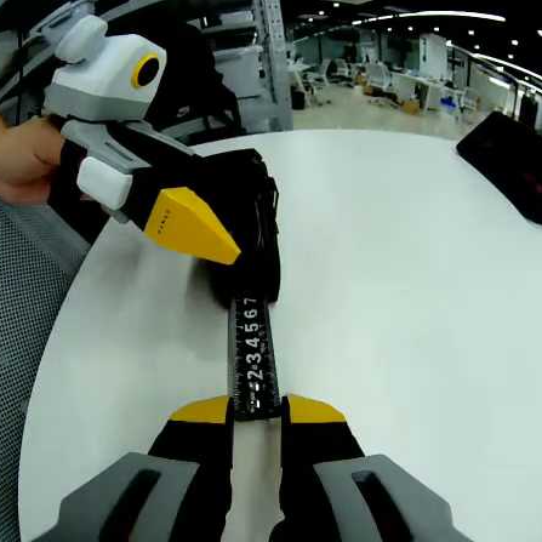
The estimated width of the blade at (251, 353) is 2.3 centimetres.
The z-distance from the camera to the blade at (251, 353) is 12.6 centimetres.
